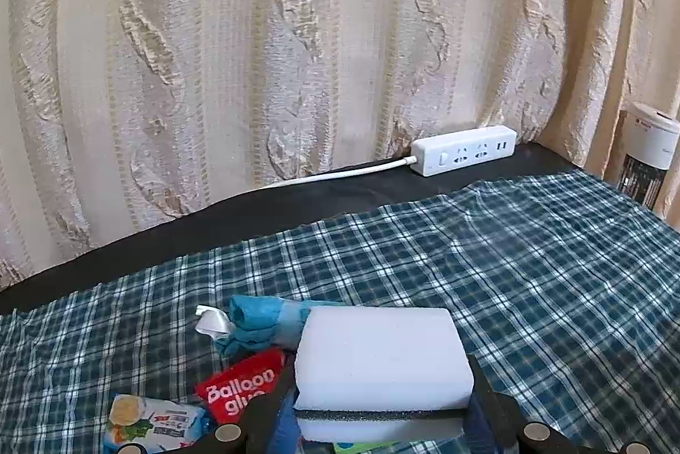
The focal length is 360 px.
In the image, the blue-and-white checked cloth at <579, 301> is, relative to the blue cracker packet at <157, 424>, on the right.
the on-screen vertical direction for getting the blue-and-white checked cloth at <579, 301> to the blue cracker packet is down
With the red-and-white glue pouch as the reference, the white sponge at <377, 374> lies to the right in the picture.
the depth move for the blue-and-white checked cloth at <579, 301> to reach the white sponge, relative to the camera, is closer
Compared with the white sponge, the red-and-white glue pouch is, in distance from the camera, farther.
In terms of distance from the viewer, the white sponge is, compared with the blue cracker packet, closer.
